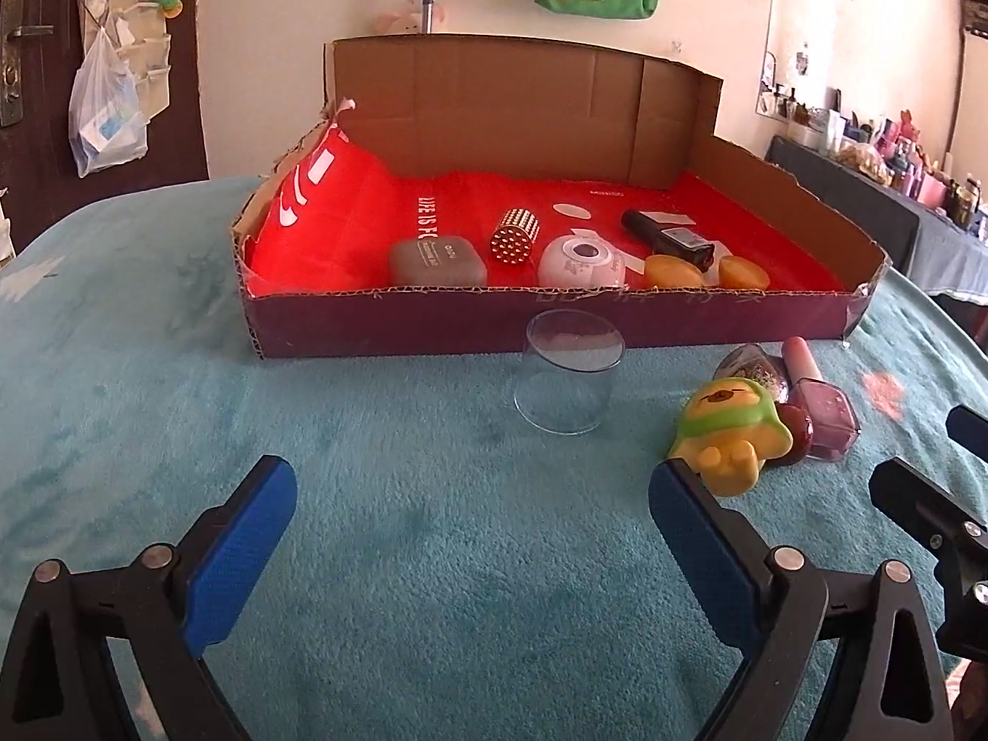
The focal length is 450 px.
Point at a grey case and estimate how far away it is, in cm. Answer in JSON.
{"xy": [436, 263], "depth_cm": 22.4}
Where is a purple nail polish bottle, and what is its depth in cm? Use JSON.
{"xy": [827, 412], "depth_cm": 15.1}
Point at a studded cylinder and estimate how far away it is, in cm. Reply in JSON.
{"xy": [515, 237], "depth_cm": 25.1}
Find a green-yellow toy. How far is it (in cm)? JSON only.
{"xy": [731, 442], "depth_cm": 13.0}
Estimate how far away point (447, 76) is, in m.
0.343
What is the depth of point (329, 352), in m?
0.191
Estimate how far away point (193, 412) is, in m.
0.160
